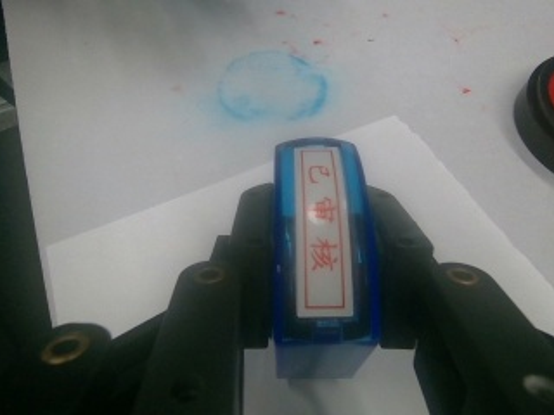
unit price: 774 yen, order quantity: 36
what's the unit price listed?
774 yen

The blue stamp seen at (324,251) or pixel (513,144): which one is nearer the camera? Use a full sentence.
Between the blue stamp seen at (324,251) and pixel (513,144), the lens is nearest to the blue stamp seen at (324,251).

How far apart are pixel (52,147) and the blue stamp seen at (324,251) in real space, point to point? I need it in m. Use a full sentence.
The distance of pixel (52,147) from the blue stamp seen at (324,251) is about 0.127 m.

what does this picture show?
a black gripper holding a blue self-inking style stamp above a sheet of white paper on a pale, ink-marked surface.

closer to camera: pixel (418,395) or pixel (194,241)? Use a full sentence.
Pixel (418,395) and pixel (194,241) differ in depth, and the closer of them is pixel (418,395).

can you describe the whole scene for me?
a black gripper is holding a blue stamp with a white label that has red chinese characters on it. below it is a sheet of white paper on a pale surface, which has a blue ring-shaped smudge and some small red marks. part of a round black object with some red in it shows at the right edge.

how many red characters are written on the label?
three

